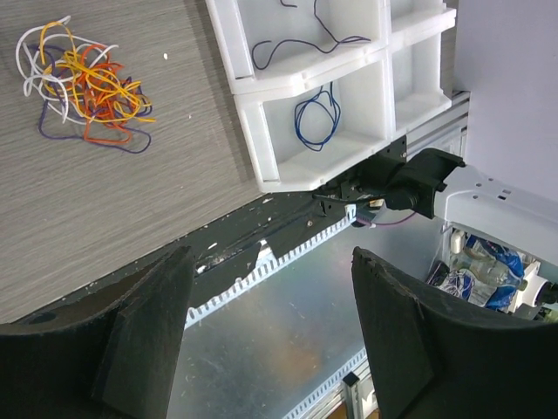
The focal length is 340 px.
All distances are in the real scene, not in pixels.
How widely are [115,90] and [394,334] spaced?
28.2 cm

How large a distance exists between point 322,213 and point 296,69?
0.245 metres

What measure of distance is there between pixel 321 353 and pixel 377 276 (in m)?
0.613

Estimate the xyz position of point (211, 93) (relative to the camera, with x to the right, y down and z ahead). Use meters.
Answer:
(-0.074, -0.127, 0.371)

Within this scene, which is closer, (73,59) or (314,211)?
(73,59)

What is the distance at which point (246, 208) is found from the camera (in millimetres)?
449

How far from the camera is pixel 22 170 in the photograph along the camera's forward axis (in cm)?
29.4

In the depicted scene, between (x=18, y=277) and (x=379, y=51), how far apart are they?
440 mm

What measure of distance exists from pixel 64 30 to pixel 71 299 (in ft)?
0.842

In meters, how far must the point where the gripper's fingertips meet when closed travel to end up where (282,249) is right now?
0.363

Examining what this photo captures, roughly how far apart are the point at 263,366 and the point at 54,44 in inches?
20.44

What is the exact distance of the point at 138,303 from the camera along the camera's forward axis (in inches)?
3.47

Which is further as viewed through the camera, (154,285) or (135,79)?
(135,79)

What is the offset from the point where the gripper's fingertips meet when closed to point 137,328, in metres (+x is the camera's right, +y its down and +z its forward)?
(-0.034, 0.012, -0.061)

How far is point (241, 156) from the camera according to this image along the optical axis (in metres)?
0.419

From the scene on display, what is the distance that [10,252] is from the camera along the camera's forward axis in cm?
30.9

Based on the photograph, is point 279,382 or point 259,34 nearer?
point 259,34

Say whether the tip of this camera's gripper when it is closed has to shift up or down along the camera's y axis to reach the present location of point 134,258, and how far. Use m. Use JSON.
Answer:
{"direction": "down", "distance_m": 0.035}

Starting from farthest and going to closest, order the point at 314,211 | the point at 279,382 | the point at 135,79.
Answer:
the point at 279,382, the point at 314,211, the point at 135,79

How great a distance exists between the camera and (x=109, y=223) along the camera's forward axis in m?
0.353

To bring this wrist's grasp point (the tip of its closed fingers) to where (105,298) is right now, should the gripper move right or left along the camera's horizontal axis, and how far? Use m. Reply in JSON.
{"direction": "left", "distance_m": 0.042}

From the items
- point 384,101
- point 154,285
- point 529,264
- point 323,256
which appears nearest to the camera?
point 154,285

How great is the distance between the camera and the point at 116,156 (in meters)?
0.336

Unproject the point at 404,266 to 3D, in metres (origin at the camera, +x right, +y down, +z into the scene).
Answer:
(0.272, 0.121, 0.747)

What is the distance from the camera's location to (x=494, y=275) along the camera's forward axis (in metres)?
0.823

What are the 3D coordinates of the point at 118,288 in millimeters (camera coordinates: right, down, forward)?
(-45, 22, 95)

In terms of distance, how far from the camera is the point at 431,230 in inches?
30.17
